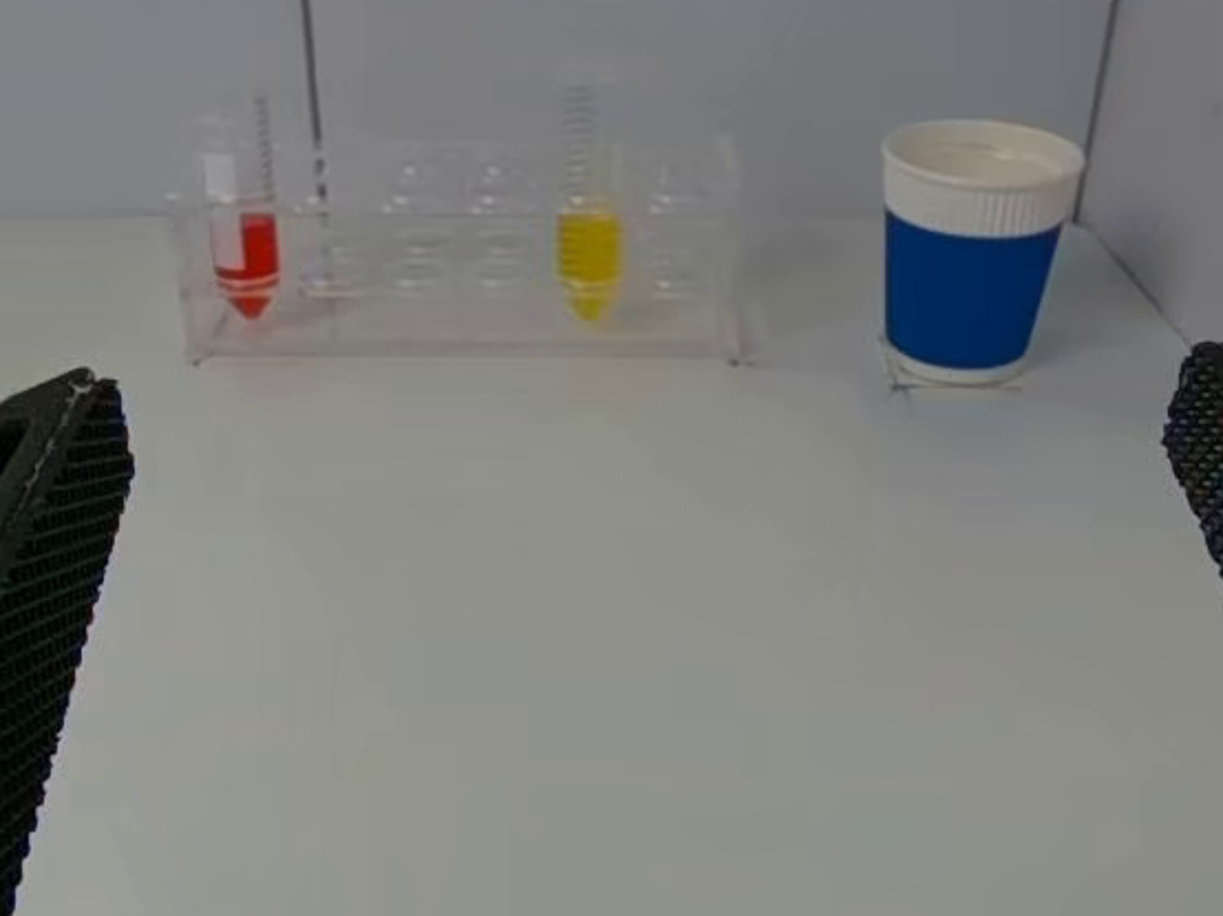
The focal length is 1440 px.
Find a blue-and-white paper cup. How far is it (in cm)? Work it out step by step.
Pixel: (974, 171)
Opposite edges: (983, 120), (983, 382)
Apparent size = 382 - 120 = 262 px
True size ≈ 11.0 cm
Depth = focal length * true size / apparent size = 1440 * 11.0 / 262 = 60.5 cm
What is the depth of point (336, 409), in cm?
57.9
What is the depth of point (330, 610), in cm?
46.4
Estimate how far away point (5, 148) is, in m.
0.756
